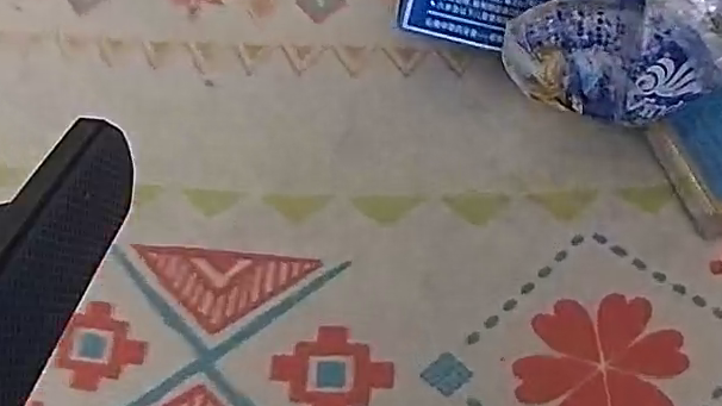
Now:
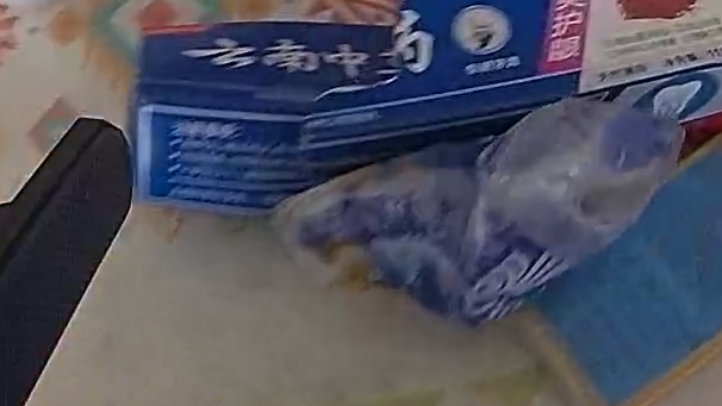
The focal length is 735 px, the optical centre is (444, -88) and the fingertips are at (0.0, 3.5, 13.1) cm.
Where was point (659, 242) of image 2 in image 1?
out of view
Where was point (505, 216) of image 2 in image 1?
[663, 22]
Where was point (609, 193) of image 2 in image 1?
out of view
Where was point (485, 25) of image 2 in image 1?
out of view
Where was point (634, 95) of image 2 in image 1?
out of view
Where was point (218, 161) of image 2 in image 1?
[465, 2]
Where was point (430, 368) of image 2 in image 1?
[590, 173]
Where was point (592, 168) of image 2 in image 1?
[720, 4]
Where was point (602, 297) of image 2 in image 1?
[718, 130]
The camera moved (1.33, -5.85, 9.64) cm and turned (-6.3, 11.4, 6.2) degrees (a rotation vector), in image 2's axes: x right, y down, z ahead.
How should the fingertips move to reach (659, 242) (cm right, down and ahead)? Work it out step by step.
In image 1: out of view, so can't triangulate
Depth ≈ 18.2 cm
Right of the camera ≈ 5.9 cm
Down from the camera ≈ 9.1 cm
From the fingertips = (right, down, depth) − fingertips = (5.9, 9.1, 18.2) − (0.0, 3.5, 13.1) = (5.9, 5.6, 5.1) cm
Between the fingers? no
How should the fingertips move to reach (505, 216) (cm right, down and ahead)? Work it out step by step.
In image 1: (663, 22)
Lens distortion: noticeable, but triangulation still works here
Corrected for the turn = (663, 22) rotated by (6.3, -11.4, -6.2) degrees = (515, -78)
Parallax in y = -78 − 216 = -294 px
Pixels from centre = -78 − (-88) = 10 px
Depth = (focal length × move down − pixels from centre × move ahead) / parallax = (735 × (-5.85) − 10 × 9.64) / (-294) = (-4299.75 − 96.4) / (-294) = -4396.15 / (-294) = 15.0 cm
Right of the camera ≈ 1.3 cm
Down from the camera ≈ 6.6 cm
From the fingertips = (right, down, depth) − fingertips = (1.3, 6.6, 15.0) − (0.0, 3.5, 13.1) = (1.3, 3.1, 1.9) cm
Between the fingers? no
